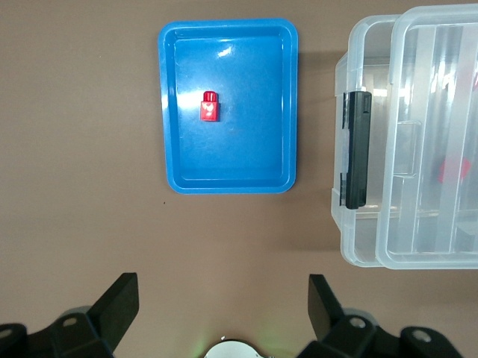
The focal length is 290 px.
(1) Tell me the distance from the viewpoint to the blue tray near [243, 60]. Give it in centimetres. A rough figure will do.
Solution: 57
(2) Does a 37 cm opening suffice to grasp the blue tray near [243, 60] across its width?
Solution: yes
